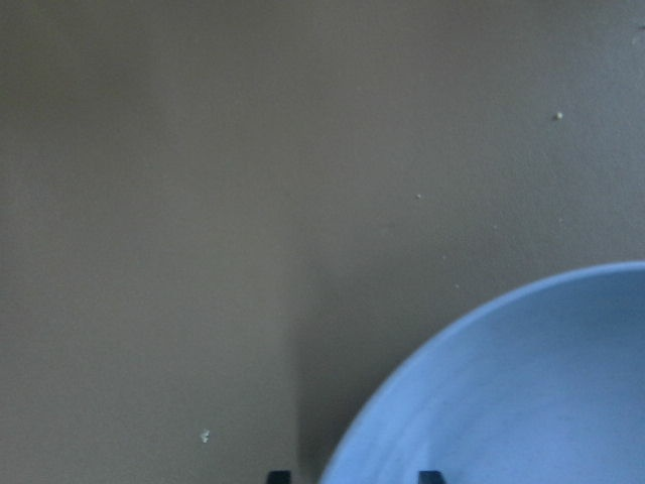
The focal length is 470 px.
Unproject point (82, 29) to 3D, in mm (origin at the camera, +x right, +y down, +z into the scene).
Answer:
(-90, -80, 175)

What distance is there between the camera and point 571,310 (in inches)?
6.04

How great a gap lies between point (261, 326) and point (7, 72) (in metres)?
0.134

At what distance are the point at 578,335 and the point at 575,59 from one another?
10.1 centimetres

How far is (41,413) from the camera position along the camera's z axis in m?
0.167

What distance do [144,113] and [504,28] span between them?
138 millimetres

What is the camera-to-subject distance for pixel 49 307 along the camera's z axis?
0.555 ft

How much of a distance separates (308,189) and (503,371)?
9.3cm

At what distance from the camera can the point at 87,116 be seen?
0.173 meters

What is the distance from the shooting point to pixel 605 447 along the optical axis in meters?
0.163

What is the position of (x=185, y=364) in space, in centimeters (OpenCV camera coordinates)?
(-4.9, 4.3, 16.8)

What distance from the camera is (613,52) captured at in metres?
0.175

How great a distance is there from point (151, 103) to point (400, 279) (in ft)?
0.368

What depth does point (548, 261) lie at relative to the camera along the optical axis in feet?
0.559

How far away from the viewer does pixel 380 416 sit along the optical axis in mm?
154

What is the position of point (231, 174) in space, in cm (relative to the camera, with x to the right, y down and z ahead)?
(-3.4, -2.6, 17.2)

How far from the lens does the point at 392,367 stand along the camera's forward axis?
16.8 cm
